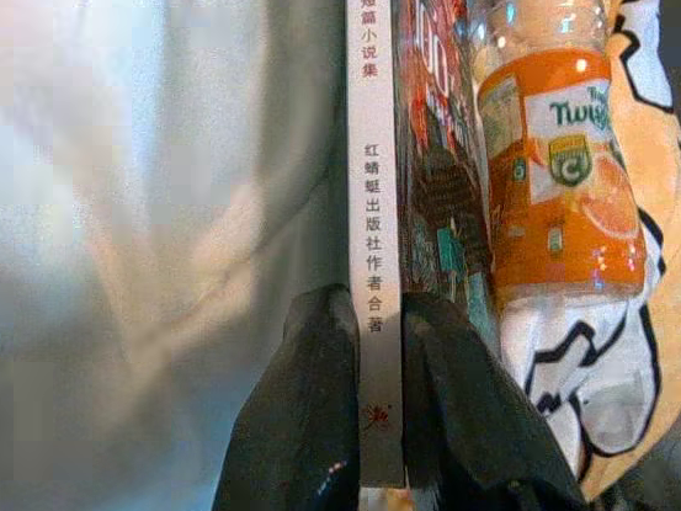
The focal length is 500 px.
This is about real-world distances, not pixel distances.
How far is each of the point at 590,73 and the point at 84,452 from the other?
0.692 feet

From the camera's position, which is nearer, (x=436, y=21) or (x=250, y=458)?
(x=250, y=458)

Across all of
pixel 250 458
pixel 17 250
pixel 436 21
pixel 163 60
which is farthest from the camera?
pixel 436 21

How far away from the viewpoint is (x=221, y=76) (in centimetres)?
11.4

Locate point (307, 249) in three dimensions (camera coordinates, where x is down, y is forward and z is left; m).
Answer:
(-0.002, 0.130, 0.009)

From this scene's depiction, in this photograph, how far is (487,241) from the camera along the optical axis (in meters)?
0.20

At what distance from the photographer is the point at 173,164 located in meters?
0.10

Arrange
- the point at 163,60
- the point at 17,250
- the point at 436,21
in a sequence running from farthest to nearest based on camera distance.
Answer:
the point at 436,21 > the point at 163,60 > the point at 17,250

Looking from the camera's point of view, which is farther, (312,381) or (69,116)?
(69,116)

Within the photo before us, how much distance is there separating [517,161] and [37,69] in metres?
0.17

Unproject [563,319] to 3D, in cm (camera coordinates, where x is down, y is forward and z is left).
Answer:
(2.8, 21.7, -9.6)

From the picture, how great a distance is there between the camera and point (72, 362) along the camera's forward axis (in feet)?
0.29

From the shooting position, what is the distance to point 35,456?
8.5 centimetres

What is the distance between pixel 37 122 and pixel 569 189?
6.87 inches

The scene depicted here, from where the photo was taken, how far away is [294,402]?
0.213 ft

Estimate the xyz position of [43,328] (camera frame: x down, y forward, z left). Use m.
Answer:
(0.012, 0.085, 0.051)

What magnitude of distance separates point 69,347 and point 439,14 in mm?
170

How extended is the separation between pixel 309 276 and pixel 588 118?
137mm

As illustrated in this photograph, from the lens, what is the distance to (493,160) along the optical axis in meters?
0.21

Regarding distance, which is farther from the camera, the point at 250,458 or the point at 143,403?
the point at 143,403

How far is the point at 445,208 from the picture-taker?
0.550ft

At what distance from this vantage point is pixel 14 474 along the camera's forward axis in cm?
8.2

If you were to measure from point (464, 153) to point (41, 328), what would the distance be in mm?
157
